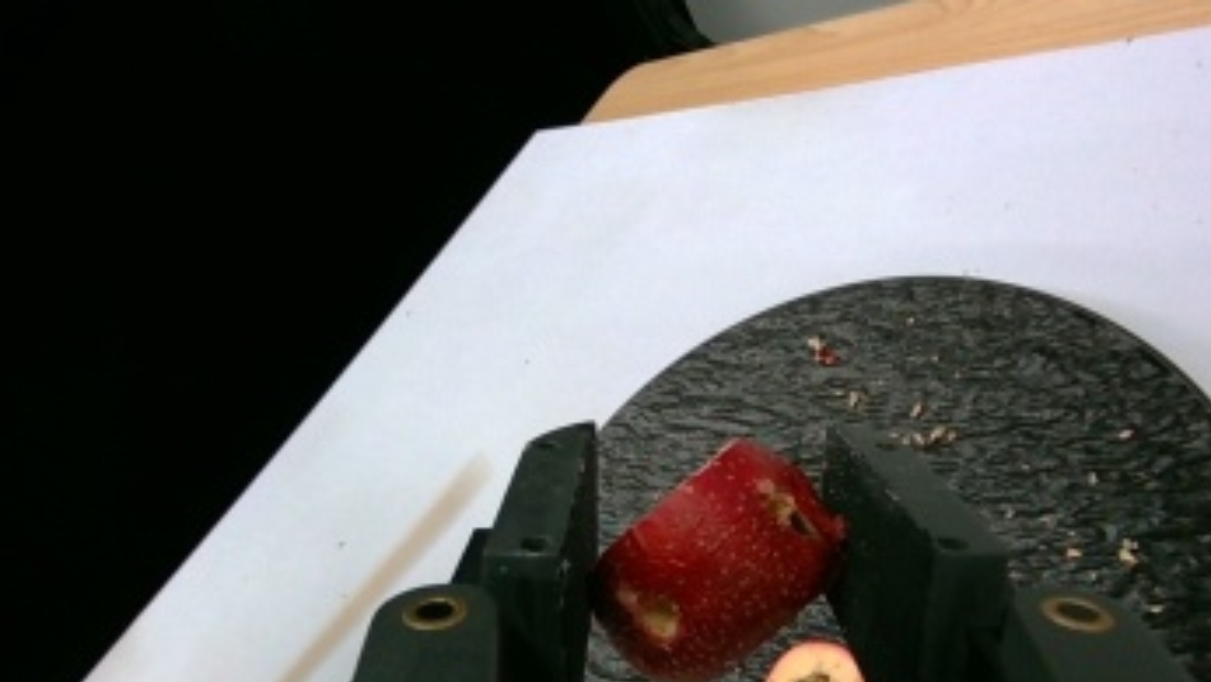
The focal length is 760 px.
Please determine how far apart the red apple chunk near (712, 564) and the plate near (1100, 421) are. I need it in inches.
5.5in
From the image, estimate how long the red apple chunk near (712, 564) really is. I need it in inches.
1.2in
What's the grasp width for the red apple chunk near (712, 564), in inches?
0.8in
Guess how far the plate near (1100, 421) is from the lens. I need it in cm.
18.3cm
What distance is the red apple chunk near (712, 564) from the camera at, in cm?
9.0cm
